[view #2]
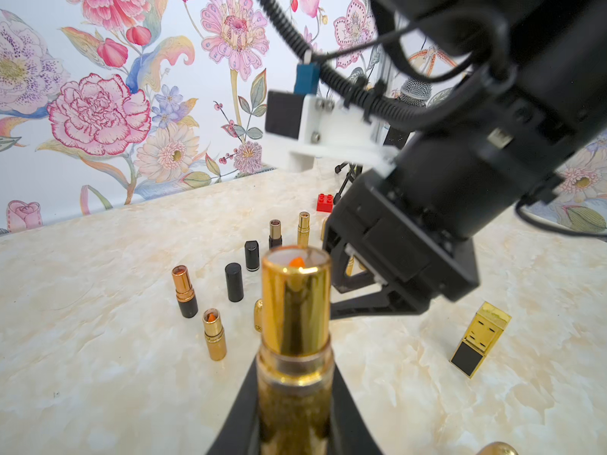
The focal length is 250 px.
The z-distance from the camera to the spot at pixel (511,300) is 14.6 inches.
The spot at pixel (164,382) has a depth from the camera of 9.9 inches.
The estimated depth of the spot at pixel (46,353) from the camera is 10.5 inches.
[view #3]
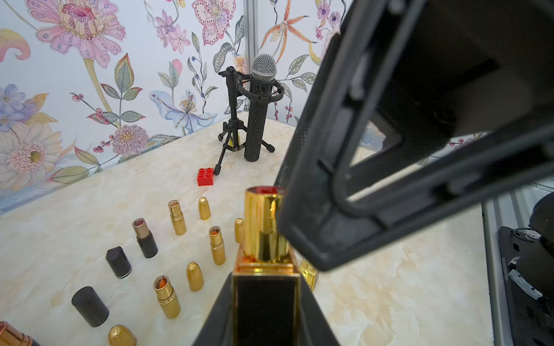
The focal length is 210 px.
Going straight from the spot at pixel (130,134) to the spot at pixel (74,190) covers 7.1 inches.
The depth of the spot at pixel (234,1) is 26.2 inches.
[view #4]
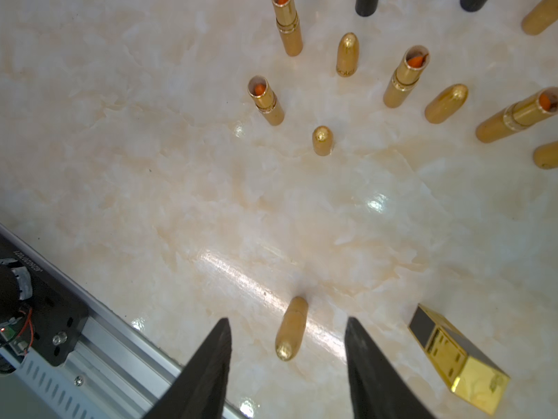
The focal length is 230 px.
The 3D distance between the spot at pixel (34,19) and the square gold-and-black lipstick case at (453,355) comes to 21.6 inches.
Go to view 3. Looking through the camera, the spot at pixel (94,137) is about 19.2 inches away.
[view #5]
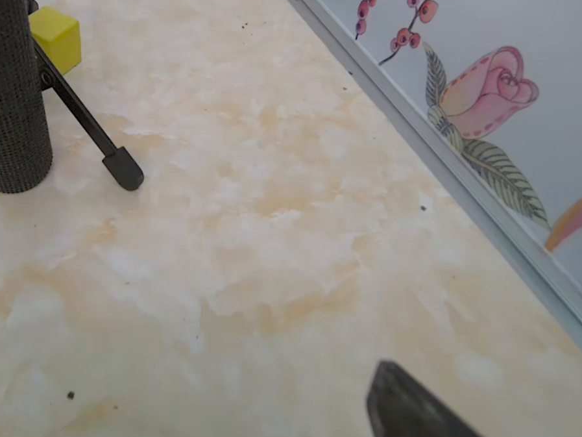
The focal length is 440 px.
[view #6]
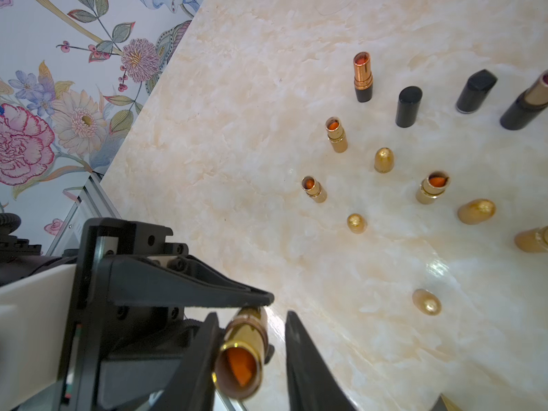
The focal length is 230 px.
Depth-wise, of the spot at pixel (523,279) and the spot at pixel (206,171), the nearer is the spot at pixel (523,279).
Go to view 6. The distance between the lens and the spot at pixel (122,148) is 19.8 inches.
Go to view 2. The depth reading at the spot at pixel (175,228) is 17.9 inches.
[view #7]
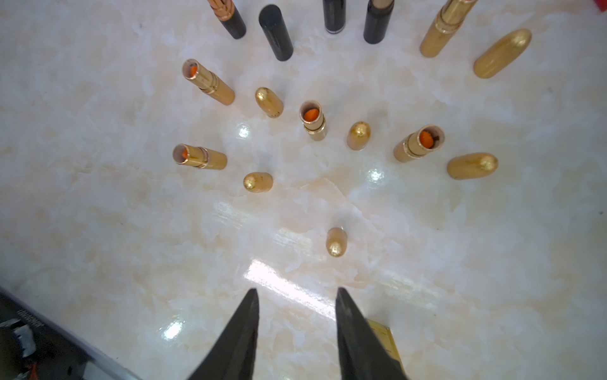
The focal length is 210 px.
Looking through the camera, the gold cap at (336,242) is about 6.6 inches away.
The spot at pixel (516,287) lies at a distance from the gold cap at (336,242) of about 6.0 inches.
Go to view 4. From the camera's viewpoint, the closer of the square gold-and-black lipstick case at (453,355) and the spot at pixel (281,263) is the square gold-and-black lipstick case at (453,355).
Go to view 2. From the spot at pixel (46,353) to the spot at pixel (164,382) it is 5.5 inches.
